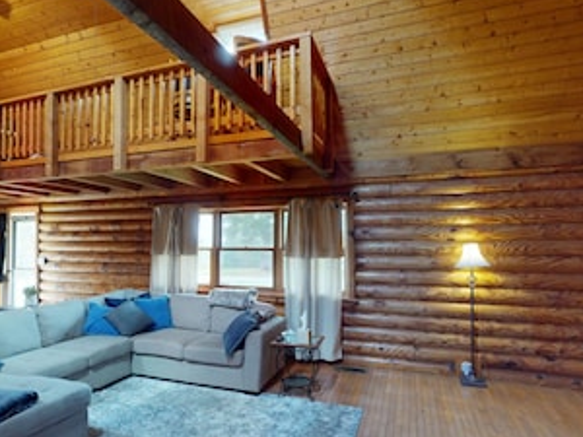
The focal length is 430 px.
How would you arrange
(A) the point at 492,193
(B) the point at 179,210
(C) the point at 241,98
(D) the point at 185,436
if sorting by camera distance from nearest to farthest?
(C) the point at 241,98 < (D) the point at 185,436 < (A) the point at 492,193 < (B) the point at 179,210

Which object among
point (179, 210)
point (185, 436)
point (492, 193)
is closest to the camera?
point (185, 436)

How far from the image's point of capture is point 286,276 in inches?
213

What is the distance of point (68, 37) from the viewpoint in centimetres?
557

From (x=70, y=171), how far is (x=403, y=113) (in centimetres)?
382

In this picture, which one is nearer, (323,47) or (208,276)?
(323,47)

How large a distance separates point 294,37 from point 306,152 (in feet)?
3.54

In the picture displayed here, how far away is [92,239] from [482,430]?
5745 mm

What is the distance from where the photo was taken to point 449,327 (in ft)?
16.6

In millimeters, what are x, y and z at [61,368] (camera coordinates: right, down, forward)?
(-2009, 1294, 3447)

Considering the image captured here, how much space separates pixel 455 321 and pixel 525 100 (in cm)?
245

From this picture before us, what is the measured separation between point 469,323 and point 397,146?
216 cm

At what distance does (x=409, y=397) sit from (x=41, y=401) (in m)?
3.24

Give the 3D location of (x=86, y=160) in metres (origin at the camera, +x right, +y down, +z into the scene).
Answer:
(-2.36, -0.66, 4.63)

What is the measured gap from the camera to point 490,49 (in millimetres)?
4410

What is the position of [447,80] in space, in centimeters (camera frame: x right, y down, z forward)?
(155, -141, 466)

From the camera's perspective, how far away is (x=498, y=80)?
4573 mm

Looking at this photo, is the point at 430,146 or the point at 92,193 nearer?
the point at 430,146

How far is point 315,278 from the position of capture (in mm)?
5327

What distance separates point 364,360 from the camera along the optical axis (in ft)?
17.2

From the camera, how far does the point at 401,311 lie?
17.0 ft

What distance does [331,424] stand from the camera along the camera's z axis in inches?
137
